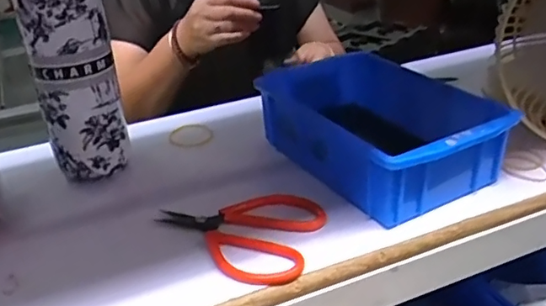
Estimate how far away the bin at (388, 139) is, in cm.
48.9
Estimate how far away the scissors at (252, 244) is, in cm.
42.4
